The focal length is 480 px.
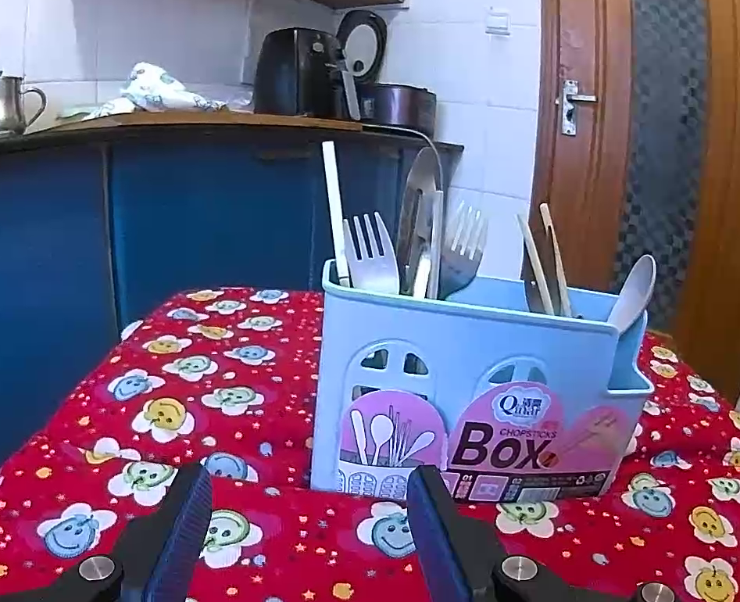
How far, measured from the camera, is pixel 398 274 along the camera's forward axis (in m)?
0.26

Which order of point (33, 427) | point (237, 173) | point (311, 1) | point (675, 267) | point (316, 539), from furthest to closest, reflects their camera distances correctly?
point (311, 1) → point (675, 267) → point (237, 173) → point (33, 427) → point (316, 539)

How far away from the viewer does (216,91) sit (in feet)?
4.22

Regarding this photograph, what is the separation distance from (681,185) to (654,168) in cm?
10.2

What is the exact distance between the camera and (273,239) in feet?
3.00

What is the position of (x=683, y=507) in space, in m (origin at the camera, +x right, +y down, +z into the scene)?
(0.198, 0.118, 0.231)

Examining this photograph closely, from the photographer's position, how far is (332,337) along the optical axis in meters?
0.22

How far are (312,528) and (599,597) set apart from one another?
0.552 ft

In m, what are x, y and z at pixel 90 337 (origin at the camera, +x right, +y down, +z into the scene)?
(-0.395, 0.045, 0.601)

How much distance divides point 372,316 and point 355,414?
1.93 inches

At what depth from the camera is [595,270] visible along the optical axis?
143.2 cm

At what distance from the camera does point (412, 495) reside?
11.1cm

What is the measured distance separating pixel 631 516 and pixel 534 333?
13.1cm

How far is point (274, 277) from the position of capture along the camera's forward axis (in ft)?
3.08

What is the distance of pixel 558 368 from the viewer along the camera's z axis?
0.22 meters

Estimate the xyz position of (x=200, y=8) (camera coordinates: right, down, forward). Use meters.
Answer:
(-0.454, -0.861, 1.147)

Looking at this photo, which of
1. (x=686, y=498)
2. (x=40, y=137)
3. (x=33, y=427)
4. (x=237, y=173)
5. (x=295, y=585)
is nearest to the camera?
(x=295, y=585)

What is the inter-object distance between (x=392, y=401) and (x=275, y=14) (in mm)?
1578

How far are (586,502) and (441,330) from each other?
14.2cm

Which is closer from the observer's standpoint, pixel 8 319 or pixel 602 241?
pixel 8 319

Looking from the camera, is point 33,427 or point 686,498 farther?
point 33,427

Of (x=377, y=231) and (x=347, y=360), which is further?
(x=377, y=231)

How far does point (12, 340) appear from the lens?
49.2 cm
